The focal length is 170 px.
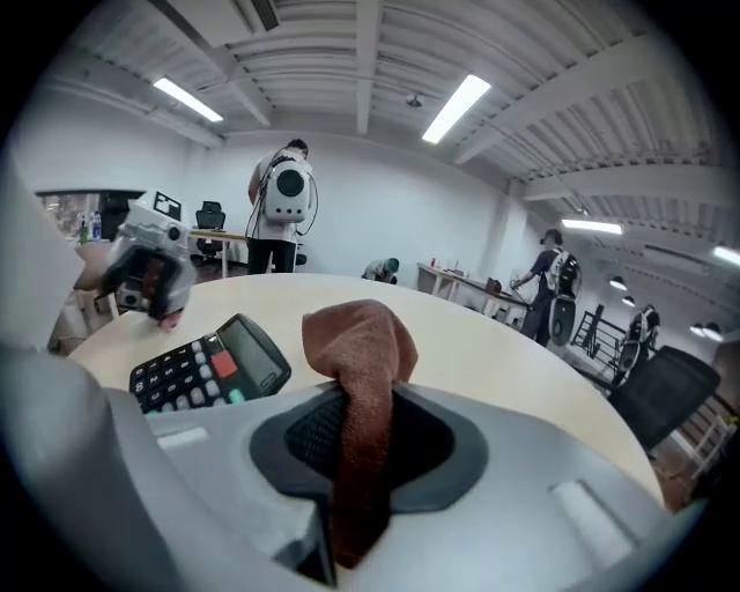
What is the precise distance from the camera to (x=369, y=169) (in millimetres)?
2620

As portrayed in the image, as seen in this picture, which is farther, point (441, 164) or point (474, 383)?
point (441, 164)

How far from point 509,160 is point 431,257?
235.6cm

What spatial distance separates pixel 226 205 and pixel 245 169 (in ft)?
2.633

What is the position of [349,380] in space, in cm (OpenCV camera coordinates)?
(-1.2, 4.8, 9.2)

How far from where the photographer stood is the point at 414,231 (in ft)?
9.823

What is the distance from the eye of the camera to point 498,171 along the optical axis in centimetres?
260.9

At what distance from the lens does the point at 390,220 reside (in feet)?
9.554

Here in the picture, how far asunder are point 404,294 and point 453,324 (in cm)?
20.8

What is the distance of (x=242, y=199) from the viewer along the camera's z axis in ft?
8.639

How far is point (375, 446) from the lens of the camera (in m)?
0.082

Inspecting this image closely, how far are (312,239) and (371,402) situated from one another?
126.37 inches

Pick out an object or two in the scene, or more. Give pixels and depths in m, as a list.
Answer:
- cloth (367,360): 0.097 m

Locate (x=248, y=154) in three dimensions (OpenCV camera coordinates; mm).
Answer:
(-2380, -2735, 2363)

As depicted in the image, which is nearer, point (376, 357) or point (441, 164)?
point (376, 357)

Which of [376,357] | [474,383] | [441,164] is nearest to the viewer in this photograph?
[376,357]

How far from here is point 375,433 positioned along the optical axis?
0.271 ft

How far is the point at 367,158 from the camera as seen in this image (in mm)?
2554
